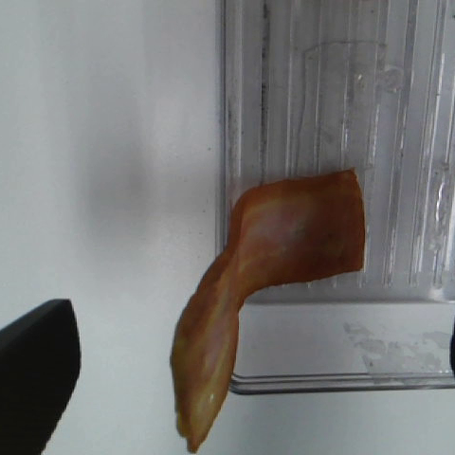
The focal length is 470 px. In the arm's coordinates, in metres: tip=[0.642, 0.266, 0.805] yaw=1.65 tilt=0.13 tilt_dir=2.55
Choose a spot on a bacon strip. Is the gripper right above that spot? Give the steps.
Bacon strip: pixel (276, 246)
Where the gripper would land: (249, 250)
Offset right in the picture ~ 0.011 m
Offset up in the picture ~ -0.002 m
Picture right, in the arm's axes = (cos(yaw), sin(yaw)) = (cos(1.65), sin(1.65)) = (-0.079, 0.997)
Picture up, in the arm's axes = (-sin(yaw), cos(yaw)) = (-0.997, -0.079)
Move = offset right * picture right + offset up * picture up = 0.011 * (-0.079, 0.997) + (-0.002) * (-0.997, -0.079) = (0.001, 0.011) m
New position = tip + move = (0.642, 0.266) + (0.001, 0.011) = (0.643, 0.277) m
Distance to move = sqrt(0.001**2 + 0.011**2) = 0.011 m
Lined up (within 0.02 m)? 0.011 < 0.02, so yes
